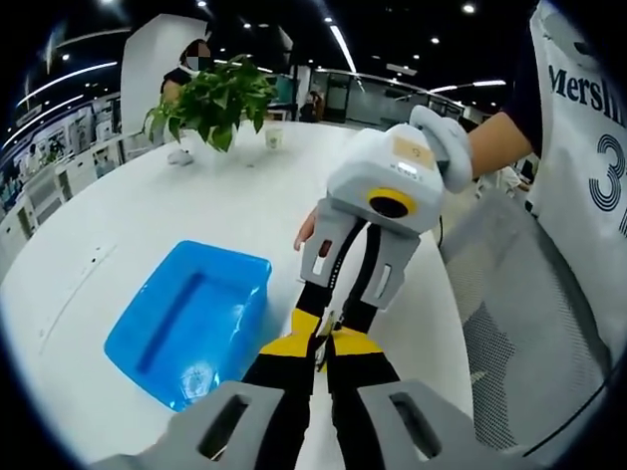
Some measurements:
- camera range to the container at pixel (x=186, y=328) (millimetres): 182
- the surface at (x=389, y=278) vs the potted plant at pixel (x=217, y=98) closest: surface at (x=389, y=278)
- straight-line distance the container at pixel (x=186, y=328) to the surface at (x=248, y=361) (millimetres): 79
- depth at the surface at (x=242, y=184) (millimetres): 476
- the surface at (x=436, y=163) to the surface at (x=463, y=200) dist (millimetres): 3491
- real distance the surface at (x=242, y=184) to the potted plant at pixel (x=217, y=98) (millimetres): 230
